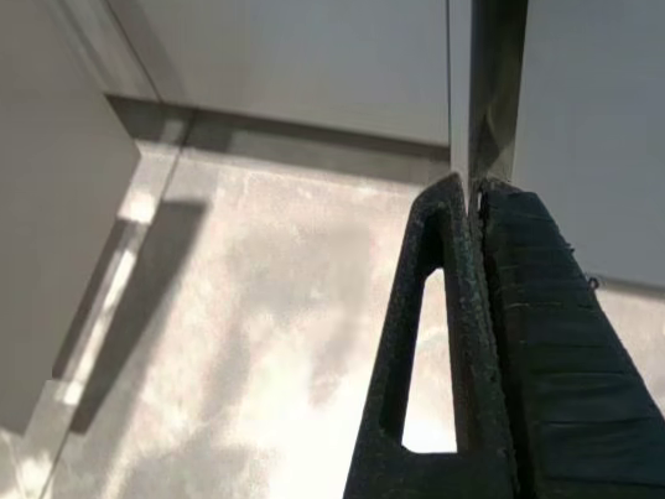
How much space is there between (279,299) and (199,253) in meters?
0.107

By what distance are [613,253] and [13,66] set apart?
535 mm

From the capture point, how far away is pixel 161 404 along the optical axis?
0.821 m

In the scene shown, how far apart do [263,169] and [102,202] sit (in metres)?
0.203

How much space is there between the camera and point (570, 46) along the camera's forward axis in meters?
0.507

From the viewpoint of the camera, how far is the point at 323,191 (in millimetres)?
897

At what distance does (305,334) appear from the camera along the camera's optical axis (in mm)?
829

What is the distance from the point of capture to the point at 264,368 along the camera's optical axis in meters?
0.820

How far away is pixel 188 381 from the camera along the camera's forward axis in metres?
0.827

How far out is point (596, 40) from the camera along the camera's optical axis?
0.493m

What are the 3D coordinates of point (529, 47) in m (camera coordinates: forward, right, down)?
(0.520, 0.132, -0.135)

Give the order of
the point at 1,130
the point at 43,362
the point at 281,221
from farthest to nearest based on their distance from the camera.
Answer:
the point at 281,221
the point at 43,362
the point at 1,130

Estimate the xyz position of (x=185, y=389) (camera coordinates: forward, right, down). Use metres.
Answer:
(0.824, -0.147, 0.142)

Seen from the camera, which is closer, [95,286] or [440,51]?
[440,51]

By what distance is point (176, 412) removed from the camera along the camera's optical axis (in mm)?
815

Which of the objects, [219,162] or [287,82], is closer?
[287,82]

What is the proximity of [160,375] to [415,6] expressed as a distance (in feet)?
1.481

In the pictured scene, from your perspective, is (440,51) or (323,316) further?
(323,316)

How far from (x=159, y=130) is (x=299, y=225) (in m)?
0.218

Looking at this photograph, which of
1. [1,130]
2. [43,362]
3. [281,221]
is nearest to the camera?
[1,130]

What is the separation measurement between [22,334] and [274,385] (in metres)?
0.243

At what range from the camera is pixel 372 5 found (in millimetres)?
644

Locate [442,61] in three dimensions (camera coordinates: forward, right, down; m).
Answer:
(0.682, 0.096, -0.163)
